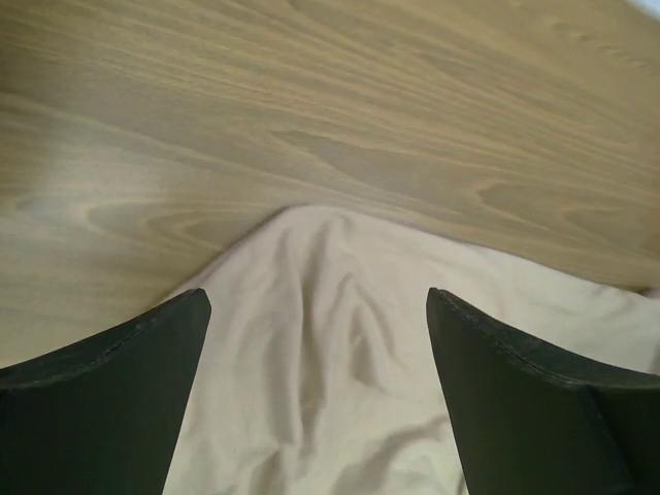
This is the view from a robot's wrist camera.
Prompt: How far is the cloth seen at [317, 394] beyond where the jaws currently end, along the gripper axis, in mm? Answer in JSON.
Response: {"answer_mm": 30}

